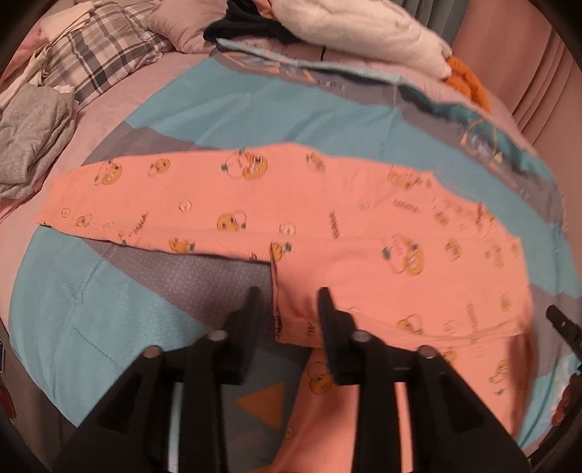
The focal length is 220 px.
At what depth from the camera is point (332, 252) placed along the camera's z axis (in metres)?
0.171

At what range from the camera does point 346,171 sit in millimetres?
233

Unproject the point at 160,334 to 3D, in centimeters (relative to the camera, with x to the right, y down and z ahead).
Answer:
(-9.4, 6.9, 12.9)

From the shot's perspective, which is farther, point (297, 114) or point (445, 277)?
point (297, 114)

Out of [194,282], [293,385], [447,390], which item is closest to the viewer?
[447,390]

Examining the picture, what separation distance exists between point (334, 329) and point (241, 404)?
0.308 ft

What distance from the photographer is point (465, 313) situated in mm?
164

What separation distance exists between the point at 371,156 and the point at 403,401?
0.264 m

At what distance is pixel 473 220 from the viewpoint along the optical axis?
0.235 metres

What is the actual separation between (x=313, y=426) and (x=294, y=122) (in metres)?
0.328

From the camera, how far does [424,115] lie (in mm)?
383

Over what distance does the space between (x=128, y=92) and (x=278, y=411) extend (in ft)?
1.938

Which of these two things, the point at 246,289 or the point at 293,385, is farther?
the point at 246,289

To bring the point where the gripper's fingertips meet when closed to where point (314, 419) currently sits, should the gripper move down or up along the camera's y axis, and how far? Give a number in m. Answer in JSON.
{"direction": "down", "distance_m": 0.086}

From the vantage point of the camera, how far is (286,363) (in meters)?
0.135

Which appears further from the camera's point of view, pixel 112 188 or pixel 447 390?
pixel 112 188

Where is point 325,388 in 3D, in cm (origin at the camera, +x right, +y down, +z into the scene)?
(2.2, 10.1, 12.4)

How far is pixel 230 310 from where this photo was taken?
0.148m

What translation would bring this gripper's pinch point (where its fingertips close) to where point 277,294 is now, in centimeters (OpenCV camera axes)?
(-1.0, 0.5, 2.1)

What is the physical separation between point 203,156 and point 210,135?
43 millimetres

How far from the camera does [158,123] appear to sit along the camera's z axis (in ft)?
0.791

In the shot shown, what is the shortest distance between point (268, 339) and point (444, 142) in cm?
45.7

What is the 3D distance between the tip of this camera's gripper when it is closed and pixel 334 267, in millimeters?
50

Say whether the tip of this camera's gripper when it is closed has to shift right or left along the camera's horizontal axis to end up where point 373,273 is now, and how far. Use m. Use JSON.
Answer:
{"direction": "right", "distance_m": 0.068}

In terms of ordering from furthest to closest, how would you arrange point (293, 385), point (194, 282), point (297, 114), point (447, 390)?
point (297, 114) > point (194, 282) > point (293, 385) > point (447, 390)

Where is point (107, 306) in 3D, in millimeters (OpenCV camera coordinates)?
(-150, 56, 129)

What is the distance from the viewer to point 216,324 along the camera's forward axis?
0.141m
